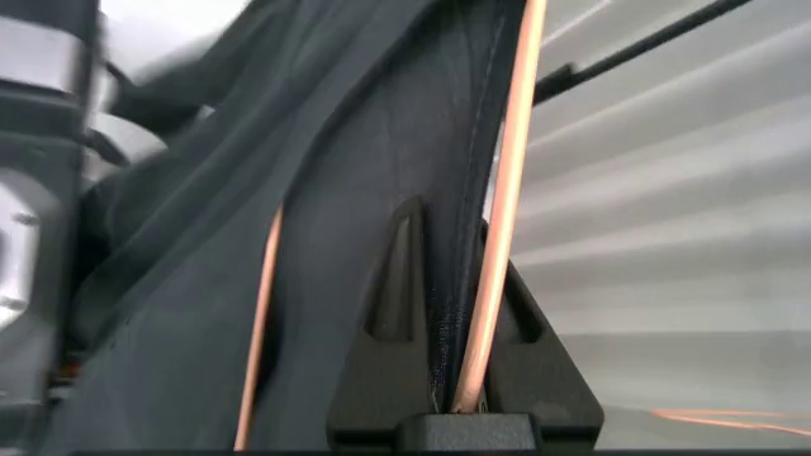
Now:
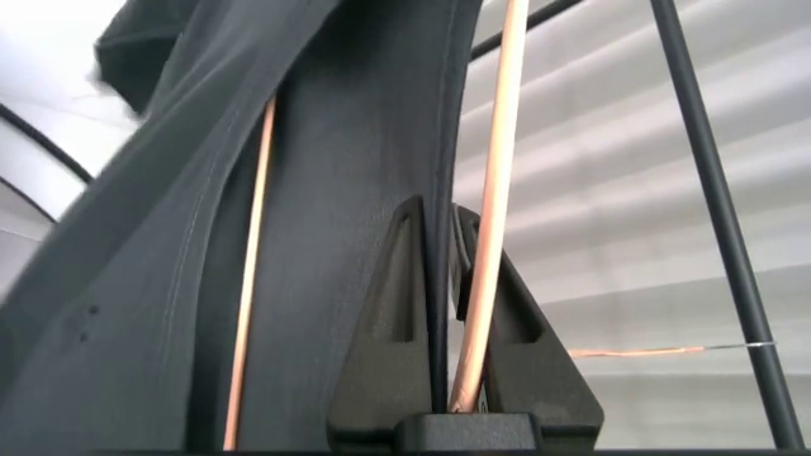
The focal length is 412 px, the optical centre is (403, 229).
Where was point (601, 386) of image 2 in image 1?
[761, 442]
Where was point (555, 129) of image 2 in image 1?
[709, 133]
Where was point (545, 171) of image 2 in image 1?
[693, 181]
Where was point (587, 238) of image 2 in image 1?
[748, 263]
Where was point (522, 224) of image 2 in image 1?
[661, 241]
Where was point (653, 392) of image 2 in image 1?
out of view
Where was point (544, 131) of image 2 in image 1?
[694, 134]
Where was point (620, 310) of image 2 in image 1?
[793, 354]
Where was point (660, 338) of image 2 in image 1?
out of view
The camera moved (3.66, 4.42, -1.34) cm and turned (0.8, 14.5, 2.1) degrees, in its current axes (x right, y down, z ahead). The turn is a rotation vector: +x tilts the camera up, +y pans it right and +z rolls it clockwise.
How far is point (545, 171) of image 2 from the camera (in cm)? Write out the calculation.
Same point in image 1: (693, 181)
Lens distortion: small
Corrected for the turn = (693, 181) rotated by (-0.8, -14.5, -2.1) degrees = (556, 185)
Parallax in y = 185 − 171 = 14 px
Pixels from centre = 185 − 229 = -44 px
Depth = (focal length × move down − pixels from centre × move ahead) ÷ parallax = (412 × 4.42 − (-44) × (-1.34)) ÷ 14 = (1821.04 − 58.96) ÷ 14 = 1762.08 ÷ 14 = 125.9 cm
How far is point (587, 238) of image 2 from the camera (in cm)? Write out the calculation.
Same point in image 1: (748, 263)
Lens distortion: small
Corrected for the turn = (748, 263) rotated by (-0.8, -14.5, -2.1) degrees = (600, 254)
Parallax in y = 254 − 238 = 16 px
Pixels from centre = 254 − 229 = 25 px
Depth = (focal length × move down − pixels from centre × move ahead) ÷ parallax = (412 × 4.42 − 25 × (-1.34)) ÷ 16 = (1821.04 − (-33.5)) ÷ 16 = 1854.54 ÷ 16 = 115.9 cm
